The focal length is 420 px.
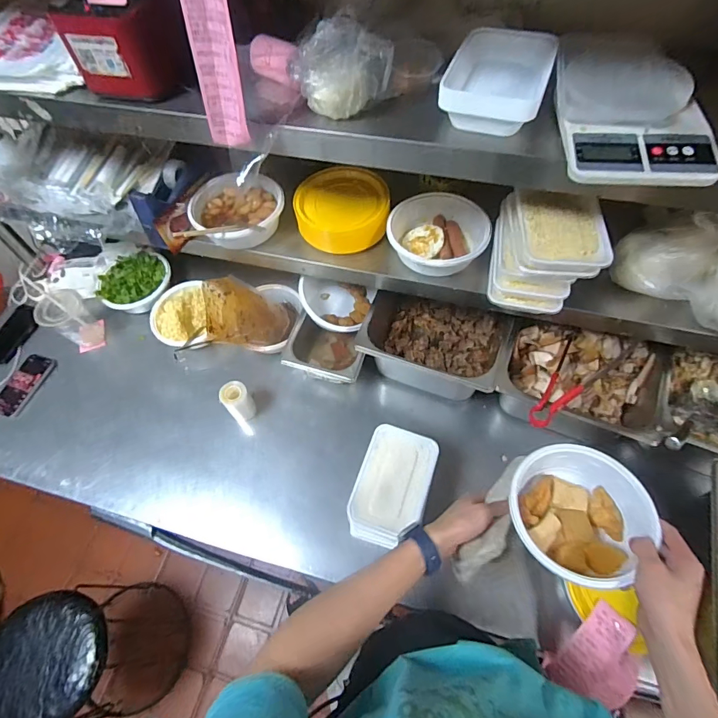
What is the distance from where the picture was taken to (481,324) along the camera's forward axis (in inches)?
37.41

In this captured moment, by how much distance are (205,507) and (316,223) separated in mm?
575

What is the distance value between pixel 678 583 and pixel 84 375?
1.12m

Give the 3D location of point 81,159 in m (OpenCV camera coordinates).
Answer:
(-0.579, -0.415, 0.878)

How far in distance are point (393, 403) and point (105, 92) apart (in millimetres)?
715

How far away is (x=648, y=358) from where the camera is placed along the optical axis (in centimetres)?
79.1

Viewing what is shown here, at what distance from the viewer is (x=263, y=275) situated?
1.13 meters

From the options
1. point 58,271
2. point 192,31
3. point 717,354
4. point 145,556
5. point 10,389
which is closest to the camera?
point 192,31

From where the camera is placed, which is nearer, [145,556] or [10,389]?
[10,389]

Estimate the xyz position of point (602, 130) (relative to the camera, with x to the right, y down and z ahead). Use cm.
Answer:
(27.2, -25.5, 47.0)

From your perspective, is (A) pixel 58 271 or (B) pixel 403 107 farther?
(A) pixel 58 271

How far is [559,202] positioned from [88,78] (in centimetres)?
68.6

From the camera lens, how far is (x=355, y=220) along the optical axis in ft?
2.49

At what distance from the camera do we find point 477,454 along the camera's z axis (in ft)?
2.76

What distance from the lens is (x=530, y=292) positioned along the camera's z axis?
2.135ft

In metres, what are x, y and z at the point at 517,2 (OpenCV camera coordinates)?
(0.240, -0.541, 0.639)

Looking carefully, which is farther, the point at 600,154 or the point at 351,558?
the point at 351,558

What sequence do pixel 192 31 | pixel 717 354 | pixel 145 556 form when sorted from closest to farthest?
pixel 192 31
pixel 717 354
pixel 145 556

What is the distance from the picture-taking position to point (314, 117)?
0.56m

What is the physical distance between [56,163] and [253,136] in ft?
1.92

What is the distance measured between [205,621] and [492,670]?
1.24 meters

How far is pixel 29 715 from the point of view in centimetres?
88.7

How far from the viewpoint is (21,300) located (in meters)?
1.06
